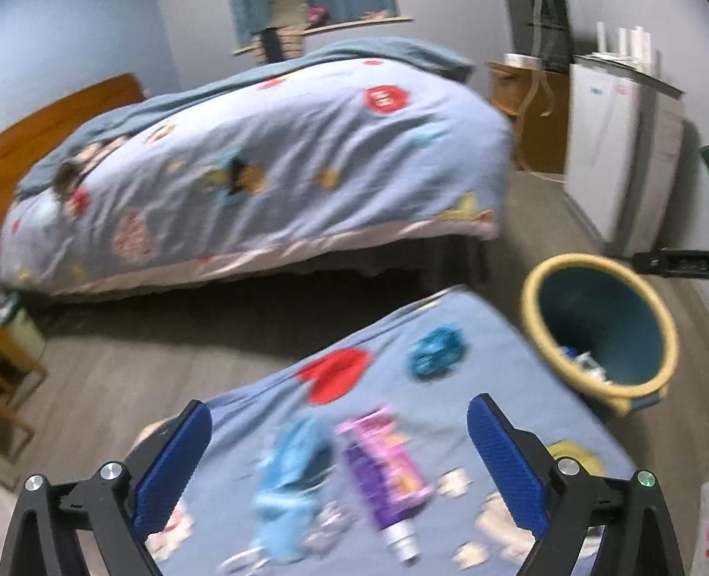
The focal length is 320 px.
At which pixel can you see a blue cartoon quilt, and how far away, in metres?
(257,176), 0.555 metres

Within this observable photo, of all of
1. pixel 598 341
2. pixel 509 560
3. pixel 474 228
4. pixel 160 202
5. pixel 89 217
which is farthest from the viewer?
pixel 89 217

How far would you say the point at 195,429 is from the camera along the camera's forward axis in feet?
0.285

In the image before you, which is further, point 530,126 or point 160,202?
point 530,126

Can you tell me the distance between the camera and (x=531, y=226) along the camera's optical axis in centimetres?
95.9

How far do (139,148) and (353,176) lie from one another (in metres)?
0.585

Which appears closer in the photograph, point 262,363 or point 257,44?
point 262,363

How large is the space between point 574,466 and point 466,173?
0.404 metres

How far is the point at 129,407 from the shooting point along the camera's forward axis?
65.0 centimetres

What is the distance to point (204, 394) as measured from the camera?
2.164 feet

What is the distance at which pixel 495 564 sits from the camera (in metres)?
0.191

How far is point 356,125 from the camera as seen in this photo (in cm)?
47.9

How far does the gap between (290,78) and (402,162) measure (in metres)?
0.362

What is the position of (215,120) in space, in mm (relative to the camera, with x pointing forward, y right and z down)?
(565, -283, -358)

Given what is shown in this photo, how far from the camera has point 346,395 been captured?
0.360 metres

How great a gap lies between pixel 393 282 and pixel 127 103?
101.38 inches

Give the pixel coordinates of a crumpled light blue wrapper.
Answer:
(289, 484)

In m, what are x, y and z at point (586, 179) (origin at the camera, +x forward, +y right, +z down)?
(0.842, 0.788, -0.383)

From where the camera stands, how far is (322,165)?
20.30 inches
